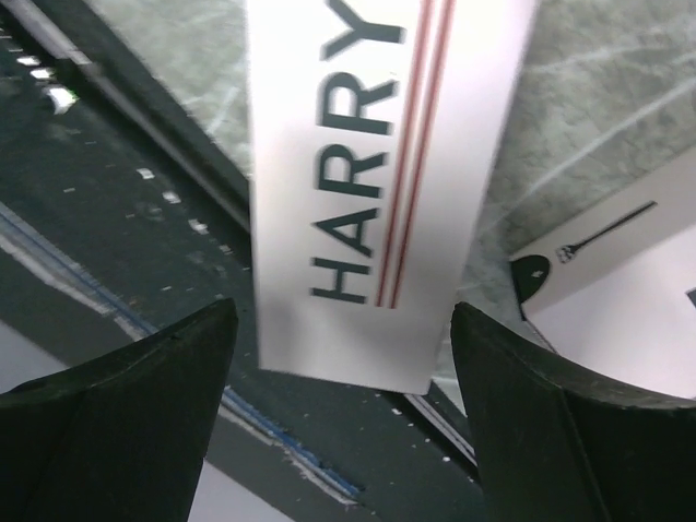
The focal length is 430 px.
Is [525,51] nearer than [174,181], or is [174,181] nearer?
[525,51]

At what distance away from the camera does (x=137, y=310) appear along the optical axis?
0.184 m

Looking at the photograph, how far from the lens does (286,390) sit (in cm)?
19.9

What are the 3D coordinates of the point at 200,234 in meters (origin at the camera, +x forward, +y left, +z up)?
(0.159, 0.054, 0.010)

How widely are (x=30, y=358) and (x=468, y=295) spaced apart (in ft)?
0.692

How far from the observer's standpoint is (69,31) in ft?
0.420

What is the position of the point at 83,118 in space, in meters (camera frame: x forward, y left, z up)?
(0.140, 0.087, 0.047)

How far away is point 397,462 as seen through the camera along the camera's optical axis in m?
0.217

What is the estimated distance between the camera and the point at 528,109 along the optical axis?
0.119 meters

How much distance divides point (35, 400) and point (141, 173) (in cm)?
10.1

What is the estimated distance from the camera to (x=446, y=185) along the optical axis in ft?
0.327

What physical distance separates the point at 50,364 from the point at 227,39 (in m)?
0.182

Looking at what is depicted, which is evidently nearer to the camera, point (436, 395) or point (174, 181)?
point (174, 181)

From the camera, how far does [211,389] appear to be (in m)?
0.125

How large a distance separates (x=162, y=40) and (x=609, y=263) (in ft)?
0.453

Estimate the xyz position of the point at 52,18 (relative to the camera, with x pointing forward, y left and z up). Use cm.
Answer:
(12.6, 8.7, 7.2)

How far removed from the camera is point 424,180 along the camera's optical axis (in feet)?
0.328

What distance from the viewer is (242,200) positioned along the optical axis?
0.152 metres

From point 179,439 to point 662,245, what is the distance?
12.5cm

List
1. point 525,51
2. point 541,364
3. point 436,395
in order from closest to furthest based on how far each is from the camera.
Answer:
point 541,364
point 525,51
point 436,395

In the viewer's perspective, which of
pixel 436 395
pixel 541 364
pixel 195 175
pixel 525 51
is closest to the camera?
pixel 541 364

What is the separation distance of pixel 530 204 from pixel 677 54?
2.04 inches
